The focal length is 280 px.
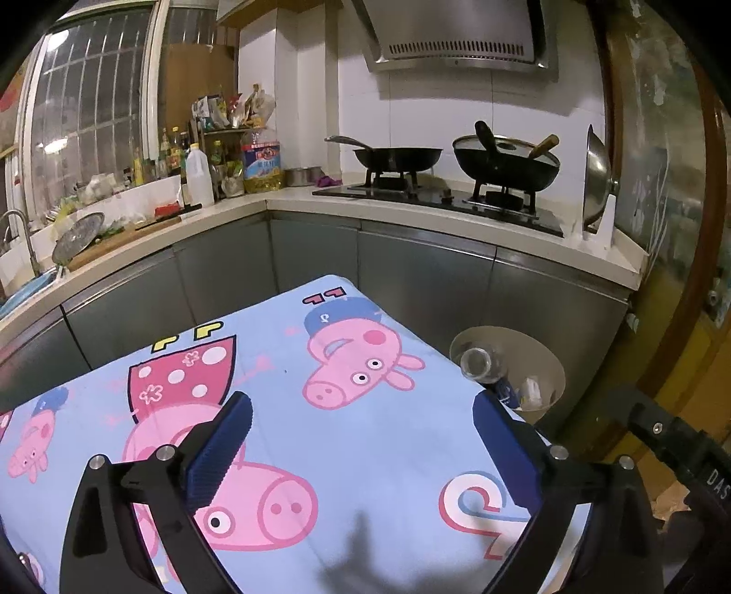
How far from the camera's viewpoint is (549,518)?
42 mm

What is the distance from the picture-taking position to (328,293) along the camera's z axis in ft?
1.69

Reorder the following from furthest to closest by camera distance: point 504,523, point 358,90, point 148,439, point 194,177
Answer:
1. point 358,90
2. point 194,177
3. point 148,439
4. point 504,523

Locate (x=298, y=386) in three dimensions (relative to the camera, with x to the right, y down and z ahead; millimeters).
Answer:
(-80, 92, 341)

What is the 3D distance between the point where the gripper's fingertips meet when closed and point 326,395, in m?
0.22

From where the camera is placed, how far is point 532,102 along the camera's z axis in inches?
26.12

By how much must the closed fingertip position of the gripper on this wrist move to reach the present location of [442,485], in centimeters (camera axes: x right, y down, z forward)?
(8.2, 13.8, 10.5)

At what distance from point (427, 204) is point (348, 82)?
89.7cm

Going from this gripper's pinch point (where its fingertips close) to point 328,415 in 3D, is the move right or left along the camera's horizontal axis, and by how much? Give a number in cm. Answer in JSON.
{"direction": "left", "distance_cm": 3.7}

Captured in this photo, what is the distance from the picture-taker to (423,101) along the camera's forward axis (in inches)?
35.15

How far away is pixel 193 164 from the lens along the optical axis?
0.80 metres

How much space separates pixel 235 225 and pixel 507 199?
0.86 m

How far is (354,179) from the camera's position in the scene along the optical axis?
1226 millimetres

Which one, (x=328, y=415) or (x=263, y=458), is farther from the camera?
(x=328, y=415)

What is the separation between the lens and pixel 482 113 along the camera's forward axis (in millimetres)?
799

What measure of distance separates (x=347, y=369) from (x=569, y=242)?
55.5cm

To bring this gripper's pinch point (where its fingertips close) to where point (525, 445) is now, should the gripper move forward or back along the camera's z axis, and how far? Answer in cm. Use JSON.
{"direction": "back", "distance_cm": 5.9}

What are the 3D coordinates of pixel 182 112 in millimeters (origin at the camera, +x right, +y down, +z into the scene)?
(-869, -986, 888)

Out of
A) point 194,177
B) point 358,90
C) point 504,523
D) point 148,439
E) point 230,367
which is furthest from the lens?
point 358,90

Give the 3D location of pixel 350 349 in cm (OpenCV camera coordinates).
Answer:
(-1.5, 5.0, 40.1)

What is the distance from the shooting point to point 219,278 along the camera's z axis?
83.2 cm

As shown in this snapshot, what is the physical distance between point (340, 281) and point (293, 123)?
3.519 ft

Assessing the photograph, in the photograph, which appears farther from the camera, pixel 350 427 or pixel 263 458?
pixel 350 427

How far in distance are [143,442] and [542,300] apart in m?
0.79

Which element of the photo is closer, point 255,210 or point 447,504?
point 447,504

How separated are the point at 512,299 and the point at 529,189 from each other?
33.2 cm

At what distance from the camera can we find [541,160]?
1.648ft
